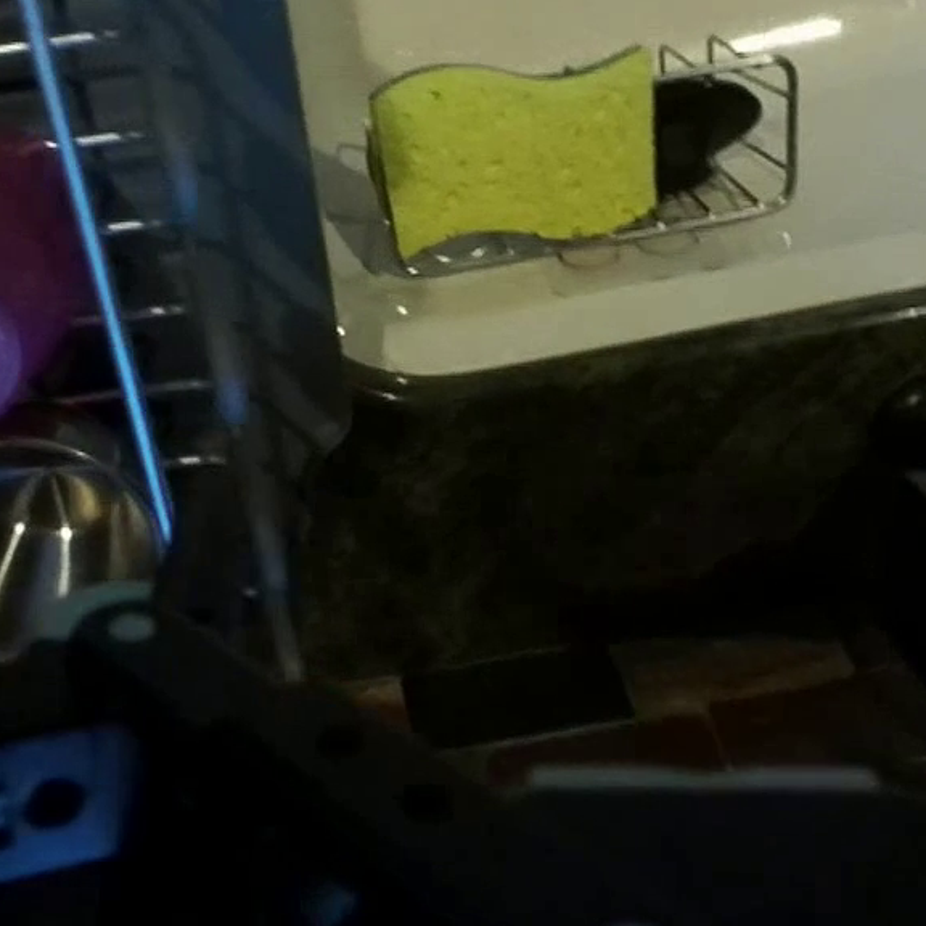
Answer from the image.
**real length of the yellow sponge? Roughly is fine. Reply in plain English.**
A ruler laid along the yellow sponge would read about 117 mm.

**how wide would u say the yellow sponge is
Roughly is fine. Reply in plain English.**
The yellow sponge measures 68 mm across.

**Estimate how far from the lens the yellow sponge is. Roughly is fine. Reply in plain English.**
Judging by eye, the yellow sponge is 493 mm from the camera.

